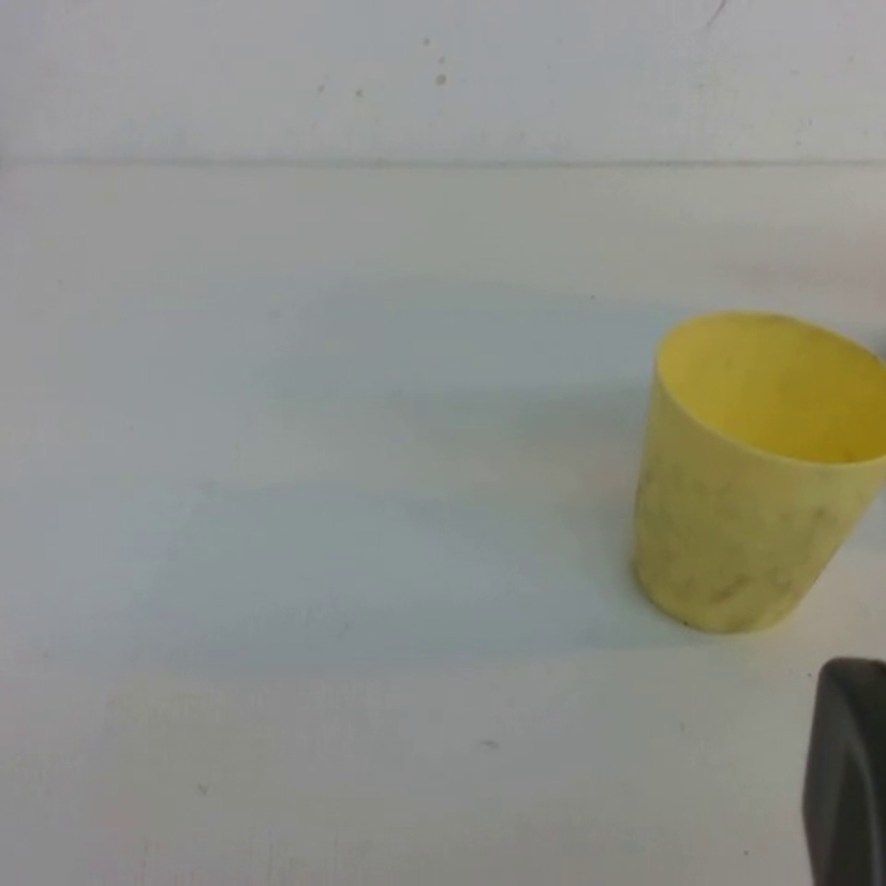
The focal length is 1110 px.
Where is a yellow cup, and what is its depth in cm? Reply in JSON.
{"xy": [781, 425], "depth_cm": 37.9}
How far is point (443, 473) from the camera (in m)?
0.425
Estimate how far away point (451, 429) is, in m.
0.446
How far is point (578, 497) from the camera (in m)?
0.422
